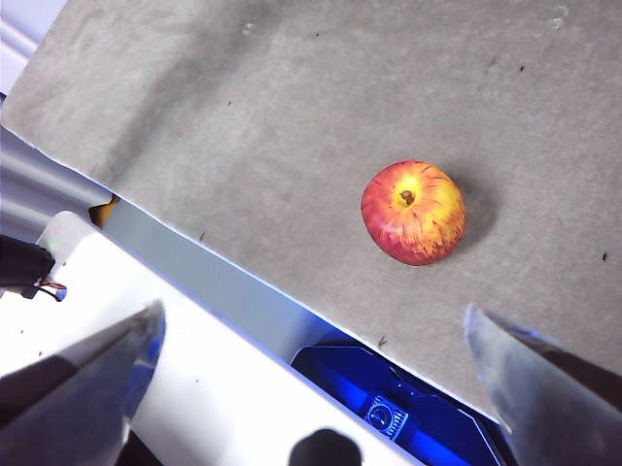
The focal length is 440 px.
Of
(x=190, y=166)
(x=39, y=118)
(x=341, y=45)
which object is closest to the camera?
(x=341, y=45)

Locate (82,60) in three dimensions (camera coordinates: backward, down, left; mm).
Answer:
(-671, -261, 361)

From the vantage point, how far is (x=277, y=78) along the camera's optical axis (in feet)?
1.559

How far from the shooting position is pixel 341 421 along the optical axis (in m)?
0.331

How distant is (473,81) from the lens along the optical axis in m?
0.374

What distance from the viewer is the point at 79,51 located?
26.95 inches

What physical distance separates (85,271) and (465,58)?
0.460 m

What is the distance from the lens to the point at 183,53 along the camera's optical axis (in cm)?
56.5

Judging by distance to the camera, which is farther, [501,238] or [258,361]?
[258,361]

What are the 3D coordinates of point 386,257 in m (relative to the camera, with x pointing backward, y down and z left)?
(-0.357, 0.021, -0.055)

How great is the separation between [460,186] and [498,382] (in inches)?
10.04

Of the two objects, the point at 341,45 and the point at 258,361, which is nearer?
the point at 258,361

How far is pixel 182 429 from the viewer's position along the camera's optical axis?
382mm

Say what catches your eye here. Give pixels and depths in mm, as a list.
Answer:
- apple (413, 213): 290 mm

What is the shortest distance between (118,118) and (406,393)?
0.735 metres

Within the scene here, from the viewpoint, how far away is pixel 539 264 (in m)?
0.306

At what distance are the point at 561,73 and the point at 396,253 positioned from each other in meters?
0.197

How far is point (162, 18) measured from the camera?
613 mm
